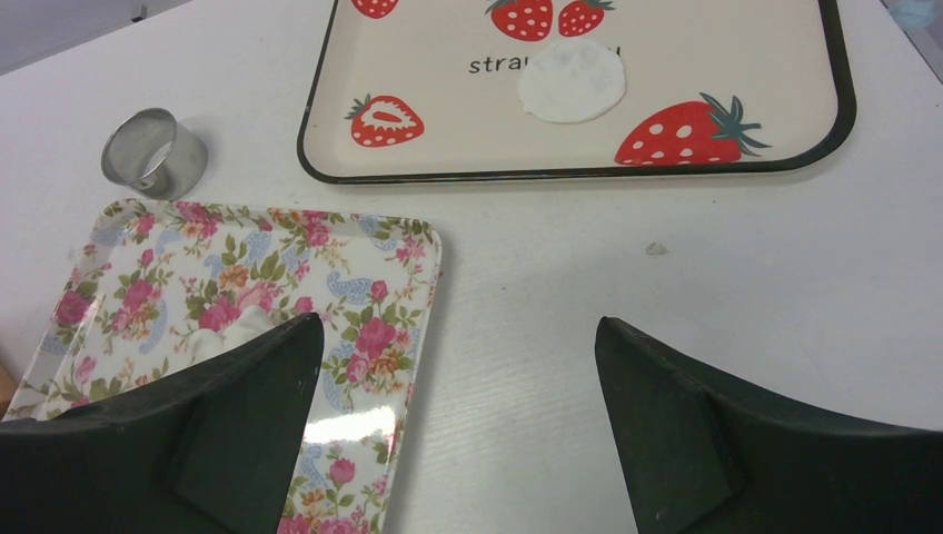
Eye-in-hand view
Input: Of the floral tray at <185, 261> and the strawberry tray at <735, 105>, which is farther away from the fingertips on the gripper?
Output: The floral tray
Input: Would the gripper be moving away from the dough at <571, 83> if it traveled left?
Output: Yes
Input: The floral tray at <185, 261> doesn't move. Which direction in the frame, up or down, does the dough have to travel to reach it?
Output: Down
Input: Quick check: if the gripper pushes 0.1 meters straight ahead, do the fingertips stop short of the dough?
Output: Yes
